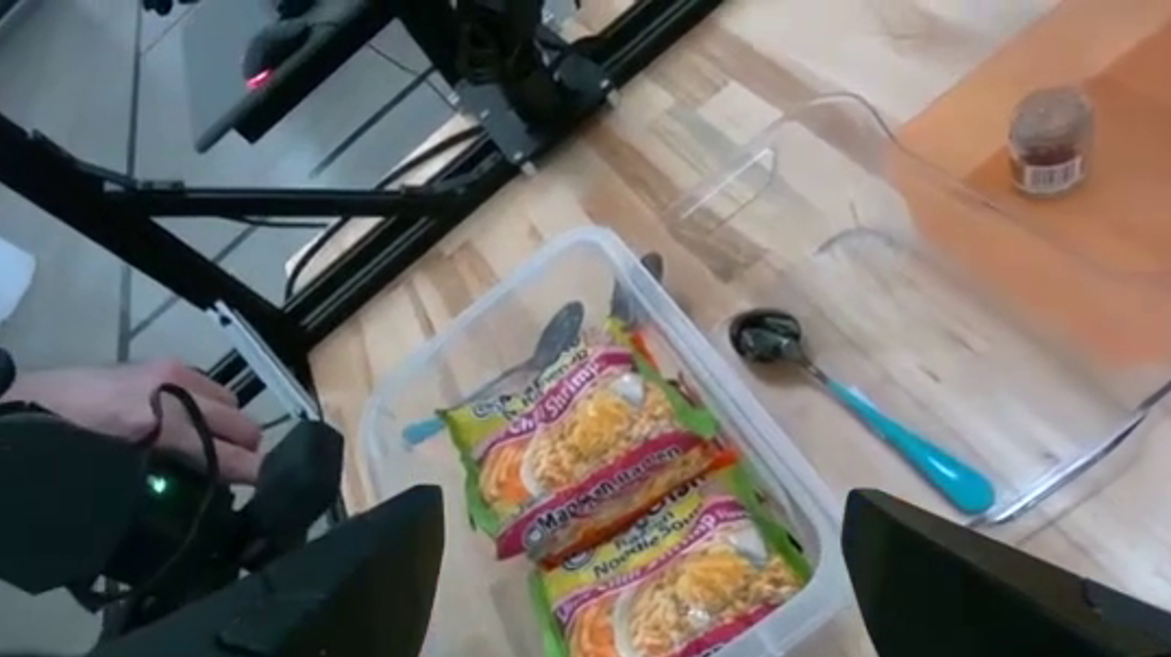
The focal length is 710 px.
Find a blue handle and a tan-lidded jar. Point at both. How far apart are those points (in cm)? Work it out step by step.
Blue handle: at (950, 475), depth ~ 37.9 cm
Tan-lidded jar: at (1050, 127), depth ~ 39.7 cm
Offset across the image ~ 20.7 cm
Depth offset = 39.7 - 37.9 = 1.8 cm
Distance = sqrt(offset across the image**2 + depth offset**2) = sqrt(20.7**2 + 1.8**2) = 20.8 cm
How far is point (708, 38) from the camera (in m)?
0.68
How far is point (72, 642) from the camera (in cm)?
215.7
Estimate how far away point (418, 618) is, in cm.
9.6
